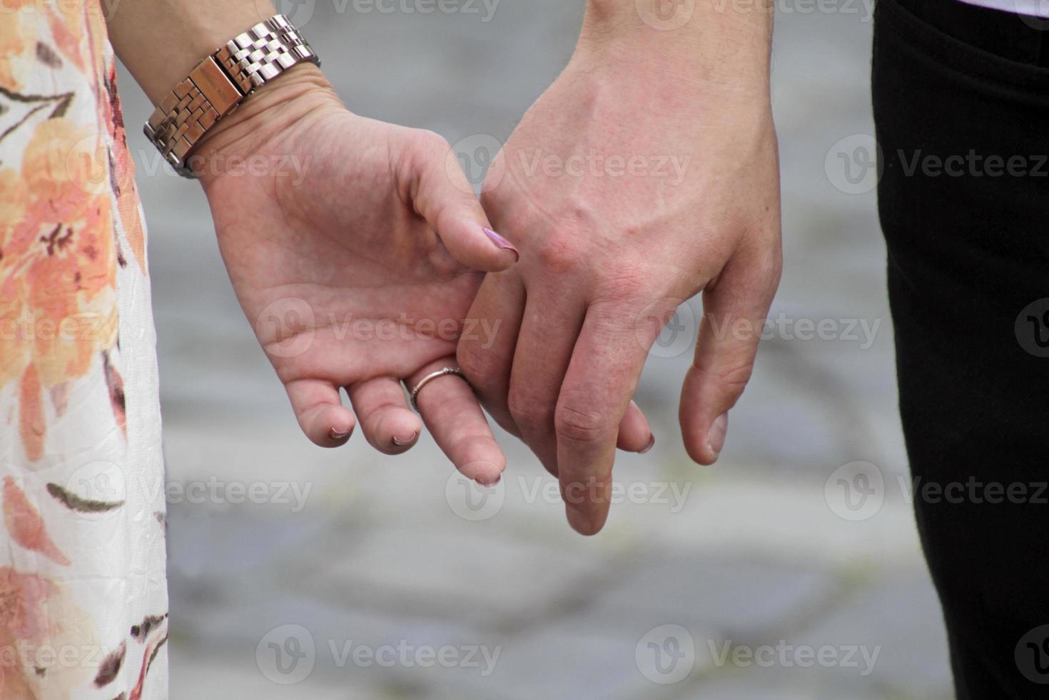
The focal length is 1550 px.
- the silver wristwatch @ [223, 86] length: 2.4in
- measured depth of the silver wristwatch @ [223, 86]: 20.1in
